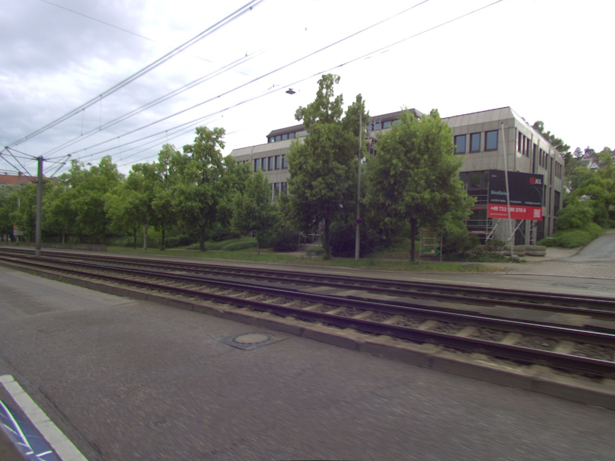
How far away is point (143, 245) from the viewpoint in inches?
2118

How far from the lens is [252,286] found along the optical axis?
1124 centimetres

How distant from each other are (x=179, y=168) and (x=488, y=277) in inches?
1135

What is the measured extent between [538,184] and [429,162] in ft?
34.1

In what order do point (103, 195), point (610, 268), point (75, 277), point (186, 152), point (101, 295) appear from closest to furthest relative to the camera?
point (101, 295)
point (75, 277)
point (610, 268)
point (186, 152)
point (103, 195)

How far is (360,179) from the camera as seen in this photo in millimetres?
24568

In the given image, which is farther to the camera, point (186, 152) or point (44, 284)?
point (186, 152)

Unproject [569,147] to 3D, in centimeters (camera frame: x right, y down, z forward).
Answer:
(3440, -1058, 4941)

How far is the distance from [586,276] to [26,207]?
94.9 meters

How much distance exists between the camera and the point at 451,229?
25.7 metres

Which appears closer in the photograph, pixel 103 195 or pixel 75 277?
pixel 75 277

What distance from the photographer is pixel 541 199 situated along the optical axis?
25.4m

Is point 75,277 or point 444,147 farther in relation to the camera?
point 444,147

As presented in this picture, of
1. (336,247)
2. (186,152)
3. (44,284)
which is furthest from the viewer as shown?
(186,152)

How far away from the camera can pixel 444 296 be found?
855 cm

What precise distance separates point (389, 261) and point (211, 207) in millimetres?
18898

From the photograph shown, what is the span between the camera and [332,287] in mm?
10843

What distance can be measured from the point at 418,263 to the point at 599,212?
32.7m

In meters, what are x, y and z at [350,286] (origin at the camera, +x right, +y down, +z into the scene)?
(1.17, 1.47, 10.45)

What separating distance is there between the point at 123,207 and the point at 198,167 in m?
15.4

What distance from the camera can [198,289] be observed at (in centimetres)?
1122

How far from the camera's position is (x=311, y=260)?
88.1 feet

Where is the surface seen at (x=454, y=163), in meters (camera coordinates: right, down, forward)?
(7.79, -3.44, 20.11)
